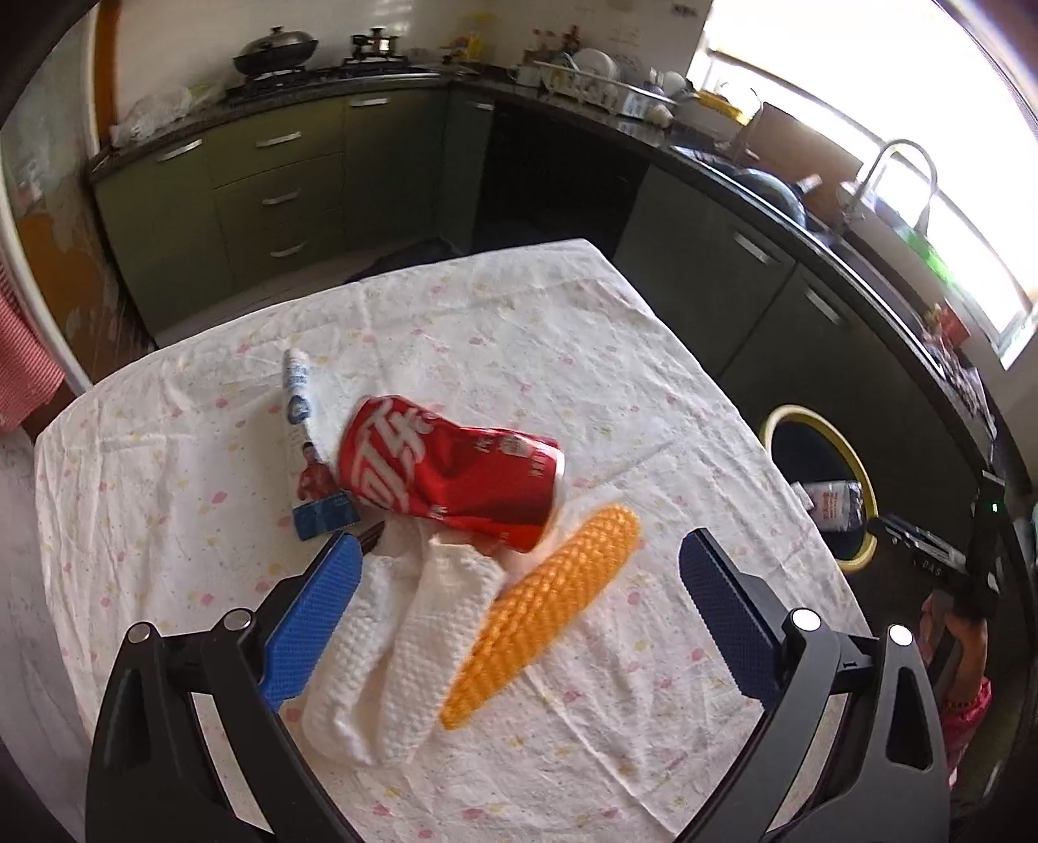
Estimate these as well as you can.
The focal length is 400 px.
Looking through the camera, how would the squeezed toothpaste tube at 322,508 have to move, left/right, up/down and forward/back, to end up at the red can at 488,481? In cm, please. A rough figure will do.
right 10, up 2, back 2

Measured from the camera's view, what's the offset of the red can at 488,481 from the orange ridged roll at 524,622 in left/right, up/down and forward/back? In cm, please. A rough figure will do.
left 2, up 5, forward 3

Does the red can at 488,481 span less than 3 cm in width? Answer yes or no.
no

